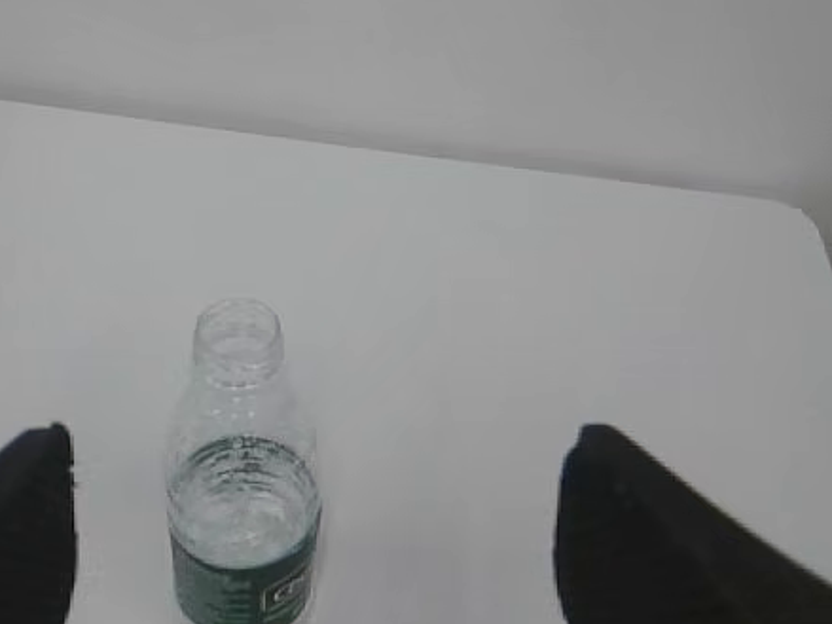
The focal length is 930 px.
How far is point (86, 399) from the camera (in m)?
0.49
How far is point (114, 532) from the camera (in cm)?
43.8
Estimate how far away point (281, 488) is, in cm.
33.7
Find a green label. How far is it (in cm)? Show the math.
Position in the image: (237, 604)
Edges: (178, 592), (309, 576)
Apparent size = sqrt((309 - 178)^2 + (592 - 576)^2) = 132 px
Physical size: about 5.2 cm
Distance = focal length * physical size / apparent size = 930 * 5.2 / 132 = 36.6 cm
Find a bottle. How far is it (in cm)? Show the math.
Position in the image: (243, 494)
Edges: (167, 483), (312, 470)
Apparent size = sqrt((312 - 167)^2 + (483 - 470)^2) = 146 px
Physical size: about 5.3 cm
Distance = focal length * physical size / apparent size = 930 * 5.3 / 146 = 33.8 cm
